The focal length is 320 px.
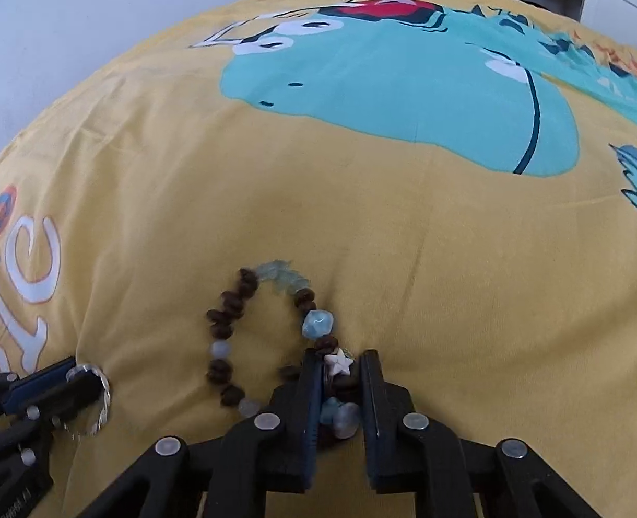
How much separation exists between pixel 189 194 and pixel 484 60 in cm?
29.3

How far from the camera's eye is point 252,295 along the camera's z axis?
4.81 inches

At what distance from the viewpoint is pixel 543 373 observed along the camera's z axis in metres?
0.091

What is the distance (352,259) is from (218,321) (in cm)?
5.7

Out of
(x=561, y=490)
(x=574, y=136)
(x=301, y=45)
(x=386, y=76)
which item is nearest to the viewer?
(x=561, y=490)

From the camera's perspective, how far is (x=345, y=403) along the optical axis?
96mm

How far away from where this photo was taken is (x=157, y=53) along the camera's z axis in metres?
0.379

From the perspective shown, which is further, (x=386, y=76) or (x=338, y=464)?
(x=386, y=76)

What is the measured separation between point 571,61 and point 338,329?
0.474 metres

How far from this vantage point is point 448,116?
0.591 ft

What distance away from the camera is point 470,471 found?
0.057 m

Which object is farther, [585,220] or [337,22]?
[337,22]

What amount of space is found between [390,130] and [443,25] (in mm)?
288

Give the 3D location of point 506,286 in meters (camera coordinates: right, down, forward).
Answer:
(0.074, 0.010, 0.111)

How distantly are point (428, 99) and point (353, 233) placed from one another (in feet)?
0.436

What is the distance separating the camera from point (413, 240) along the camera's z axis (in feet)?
0.417

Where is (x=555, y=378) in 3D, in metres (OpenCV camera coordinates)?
(0.086, 0.043, 0.089)

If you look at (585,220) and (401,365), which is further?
(585,220)

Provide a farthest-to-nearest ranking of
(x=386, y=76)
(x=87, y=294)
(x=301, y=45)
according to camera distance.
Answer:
(x=301, y=45), (x=386, y=76), (x=87, y=294)

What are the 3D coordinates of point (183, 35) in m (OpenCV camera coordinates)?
(-0.246, -0.397, 0.434)

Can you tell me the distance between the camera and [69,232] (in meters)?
0.164

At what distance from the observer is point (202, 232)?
0.146m

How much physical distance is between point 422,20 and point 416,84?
225mm
